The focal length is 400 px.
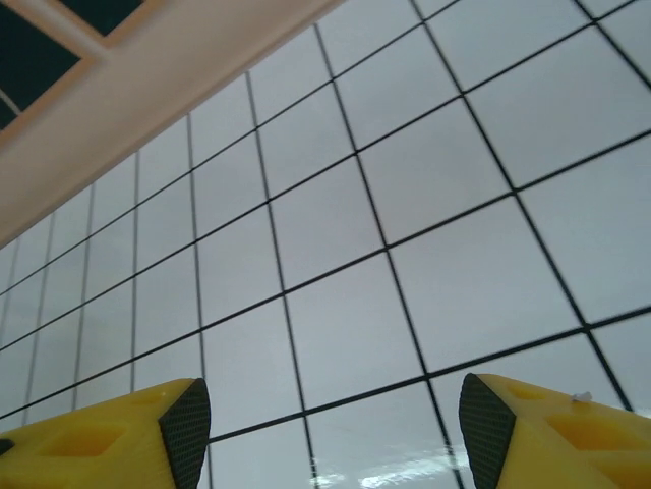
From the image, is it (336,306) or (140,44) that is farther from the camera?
(140,44)

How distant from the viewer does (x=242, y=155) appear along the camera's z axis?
44.3 cm

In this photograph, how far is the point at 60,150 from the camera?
1.915ft

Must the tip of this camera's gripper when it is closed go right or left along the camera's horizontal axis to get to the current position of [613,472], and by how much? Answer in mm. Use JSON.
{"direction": "right", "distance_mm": 39}

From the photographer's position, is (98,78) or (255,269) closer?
(255,269)

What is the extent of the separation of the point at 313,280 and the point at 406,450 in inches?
5.80

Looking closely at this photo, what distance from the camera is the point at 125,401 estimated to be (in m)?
0.077

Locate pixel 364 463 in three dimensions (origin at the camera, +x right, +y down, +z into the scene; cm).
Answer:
(2.7, 14.5, 27.1)

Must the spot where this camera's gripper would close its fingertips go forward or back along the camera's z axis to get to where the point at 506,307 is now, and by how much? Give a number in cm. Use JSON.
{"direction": "forward", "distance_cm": 16.6}

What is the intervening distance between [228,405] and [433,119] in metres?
0.298

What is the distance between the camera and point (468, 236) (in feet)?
0.940

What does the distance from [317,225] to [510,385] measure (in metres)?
0.285

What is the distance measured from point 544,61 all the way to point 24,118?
61.3 cm

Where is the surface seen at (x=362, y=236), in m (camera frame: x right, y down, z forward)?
(0.031, -0.010, 0.331)

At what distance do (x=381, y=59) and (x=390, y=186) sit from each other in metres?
0.140

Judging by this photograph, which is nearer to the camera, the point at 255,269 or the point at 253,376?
the point at 253,376

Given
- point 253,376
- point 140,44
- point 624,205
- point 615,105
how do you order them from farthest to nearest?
point 140,44, point 253,376, point 615,105, point 624,205

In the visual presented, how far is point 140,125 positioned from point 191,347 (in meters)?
0.351

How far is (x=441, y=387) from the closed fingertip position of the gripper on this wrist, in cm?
19.4

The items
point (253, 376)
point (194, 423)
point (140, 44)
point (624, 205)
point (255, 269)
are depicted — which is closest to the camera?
point (194, 423)

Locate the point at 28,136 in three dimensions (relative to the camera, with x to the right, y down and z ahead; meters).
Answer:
(-0.413, -0.157, 0.555)

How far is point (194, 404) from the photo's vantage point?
0.086m

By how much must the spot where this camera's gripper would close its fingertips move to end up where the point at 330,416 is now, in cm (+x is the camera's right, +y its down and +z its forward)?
(0.2, 8.8, 20.1)

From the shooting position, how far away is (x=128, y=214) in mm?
522

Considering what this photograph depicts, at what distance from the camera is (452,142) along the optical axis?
1.044ft

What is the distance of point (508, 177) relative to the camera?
286mm

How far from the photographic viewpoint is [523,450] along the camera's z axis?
0.212 feet
